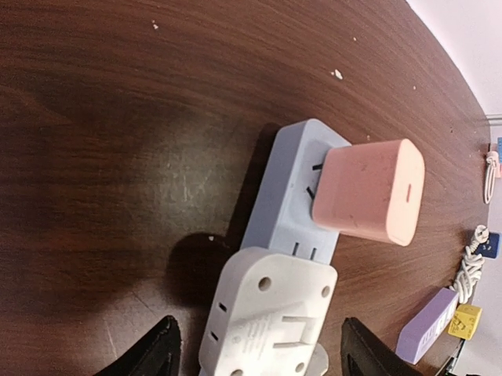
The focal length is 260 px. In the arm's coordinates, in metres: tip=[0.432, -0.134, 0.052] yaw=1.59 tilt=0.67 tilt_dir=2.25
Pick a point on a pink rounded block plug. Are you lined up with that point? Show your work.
Pink rounded block plug: pixel (368, 189)
Going straight down, the gripper lands at: (260, 332)
Offset right in the image: about 0.040 m
Offset up in the image: about 0.055 m
Image right, in the arm's axes = (cos(yaw), sin(yaw)) = (cos(1.59), sin(1.59)) = (-0.019, 1.000)
Image up, in the arm's axes = (-sin(yaw), cos(yaw)) = (-1.000, -0.019)
Move = offset right * image right + offset up * image up = 0.040 * (-0.019, 1.000) + 0.055 * (-1.000, -0.019) = (-0.056, 0.039) m
New position = tip + move = (0.432, -0.134) + (-0.056, 0.039) = (0.376, -0.095) m
Distance to move = sqrt((-0.056)^2 + 0.039^2) = 0.068 m
Lined up (within 0.02 m)? 0.068 >= 0.02, so no
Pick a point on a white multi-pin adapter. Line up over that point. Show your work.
White multi-pin adapter: pixel (270, 321)
Going straight down, the gripper lands at: (260, 332)
Offset right in the image: about 0.004 m
Offset up in the image: about 0.005 m
Image right, in the arm's axes = (cos(yaw), sin(yaw)) = (cos(1.59), sin(1.59)) = (-0.019, 1.000)
Image up, in the arm's axes = (-sin(yaw), cos(yaw)) = (-1.000, -0.019)
Move = offset right * image right + offset up * image up = 0.004 * (-0.019, 1.000) + 0.005 * (-1.000, -0.019) = (-0.005, 0.004) m
New position = tip + move = (0.432, -0.134) + (-0.005, 0.004) = (0.427, -0.130) m
Distance to move = sqrt((-0.005)^2 + 0.004^2) = 0.006 m
Lined up before moving (within 0.02 m)? 0.006 < 0.02, so yes
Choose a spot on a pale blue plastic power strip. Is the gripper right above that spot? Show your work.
Pale blue plastic power strip: pixel (278, 195)
Going straight down, the gripper lands at: (260, 332)
Offset right in the image: about 0.023 m
Offset up in the image: about 0.053 m
Image right, in the arm's axes = (cos(yaw), sin(yaw)) = (cos(1.59), sin(1.59)) = (-0.019, 1.000)
Image up, in the arm's axes = (-sin(yaw), cos(yaw)) = (-1.000, -0.019)
Move = offset right * image right + offset up * image up = 0.023 * (-0.019, 1.000) + 0.053 * (-1.000, -0.019) = (-0.053, 0.022) m
New position = tip + move = (0.432, -0.134) + (-0.053, 0.022) = (0.379, -0.112) m
Distance to move = sqrt((-0.053)^2 + 0.022^2) = 0.057 m
Lined up (within 0.02 m)? 0.057 >= 0.02, so no
